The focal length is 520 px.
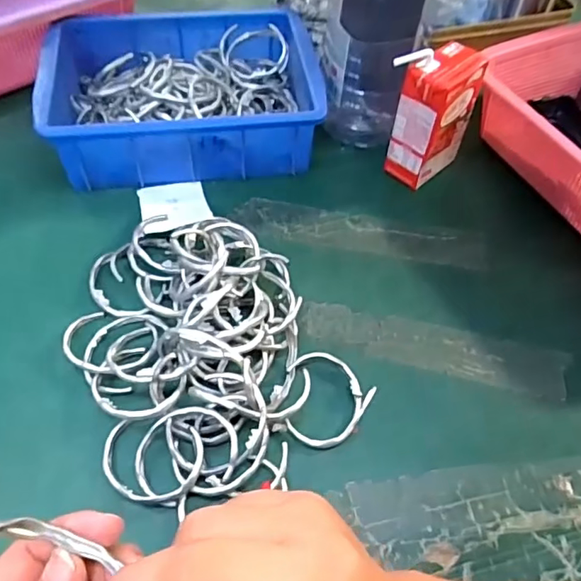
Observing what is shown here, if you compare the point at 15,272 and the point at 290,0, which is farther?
the point at 290,0

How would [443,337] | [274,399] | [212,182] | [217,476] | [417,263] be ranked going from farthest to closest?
[212,182]
[417,263]
[443,337]
[274,399]
[217,476]

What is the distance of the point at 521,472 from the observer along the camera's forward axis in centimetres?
34.9

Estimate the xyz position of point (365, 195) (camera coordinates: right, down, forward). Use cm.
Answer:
(7.1, -8.9, 49.2)

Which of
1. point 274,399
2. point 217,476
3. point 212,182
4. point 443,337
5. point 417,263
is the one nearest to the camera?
point 217,476

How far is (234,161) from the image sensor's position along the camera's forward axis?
0.476m

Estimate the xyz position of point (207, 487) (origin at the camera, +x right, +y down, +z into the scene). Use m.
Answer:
(-0.053, 0.124, 0.326)

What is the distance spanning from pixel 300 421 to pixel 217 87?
316mm

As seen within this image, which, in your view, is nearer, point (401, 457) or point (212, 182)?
point (401, 457)

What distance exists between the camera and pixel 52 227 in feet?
1.495

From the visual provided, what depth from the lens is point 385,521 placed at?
324mm

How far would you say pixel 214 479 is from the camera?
0.328 meters

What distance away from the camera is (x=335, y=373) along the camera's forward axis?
0.378 metres

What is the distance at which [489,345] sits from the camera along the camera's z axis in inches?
15.89

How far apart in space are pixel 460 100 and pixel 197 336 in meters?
0.303

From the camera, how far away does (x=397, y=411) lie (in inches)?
14.48

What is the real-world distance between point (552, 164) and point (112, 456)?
0.419m

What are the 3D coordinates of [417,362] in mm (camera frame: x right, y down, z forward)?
(96, 54, 393)

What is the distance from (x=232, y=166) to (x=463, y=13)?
0.353 metres

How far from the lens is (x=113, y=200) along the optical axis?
470 millimetres

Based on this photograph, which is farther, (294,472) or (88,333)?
(88,333)

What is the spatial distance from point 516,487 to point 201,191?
0.350 metres

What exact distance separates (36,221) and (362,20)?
344mm
